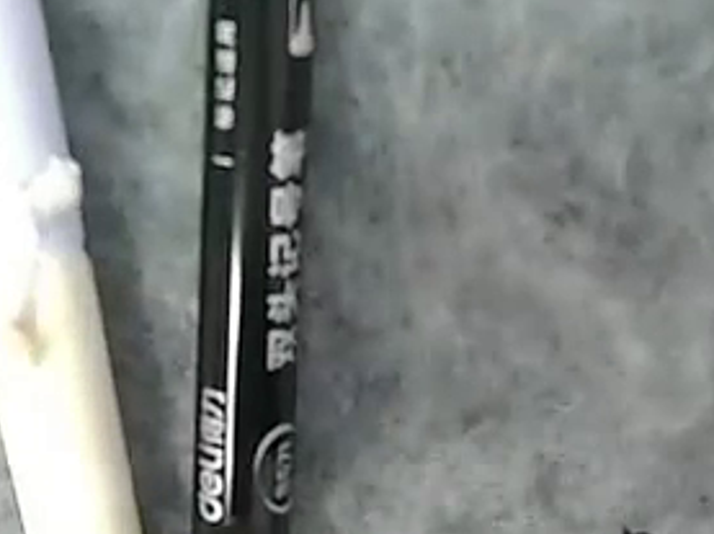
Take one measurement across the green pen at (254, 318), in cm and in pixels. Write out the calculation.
Actual size: about 1.0 cm
Edge pixels: (199, 317), (297, 319)
Size in the image = sqrt((297 - 199)^2 + (319 - 317)^2) = 98 px
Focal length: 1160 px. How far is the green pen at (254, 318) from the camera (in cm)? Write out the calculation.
Depth = focal length * actual size / size in the image = 1160 * 1.0 / 98 = 11.8 cm
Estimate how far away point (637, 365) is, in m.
0.126
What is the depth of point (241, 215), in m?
0.115
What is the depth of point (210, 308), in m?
0.119
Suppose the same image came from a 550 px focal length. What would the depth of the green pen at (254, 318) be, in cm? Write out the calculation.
Depth = focal length * actual size / size in the image = 550 * 1.0 / 98 = 5.6 cm
